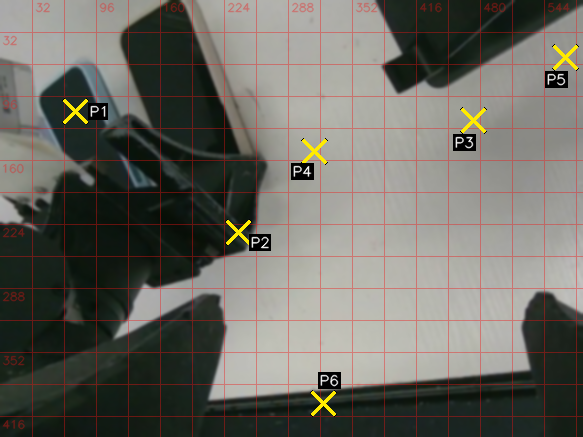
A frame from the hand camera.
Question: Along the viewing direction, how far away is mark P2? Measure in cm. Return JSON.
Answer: {"result_cm": 33.1}

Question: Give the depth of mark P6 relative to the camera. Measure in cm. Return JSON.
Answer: {"result_cm": 43.0}

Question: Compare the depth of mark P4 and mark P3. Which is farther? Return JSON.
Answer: {"result": "mark P4"}

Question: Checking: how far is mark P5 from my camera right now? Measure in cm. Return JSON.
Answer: {"result_cm": 26.0}

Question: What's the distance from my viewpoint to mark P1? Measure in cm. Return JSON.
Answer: {"result_cm": 47.5}

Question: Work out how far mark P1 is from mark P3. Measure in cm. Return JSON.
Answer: {"result_cm": 33.7}

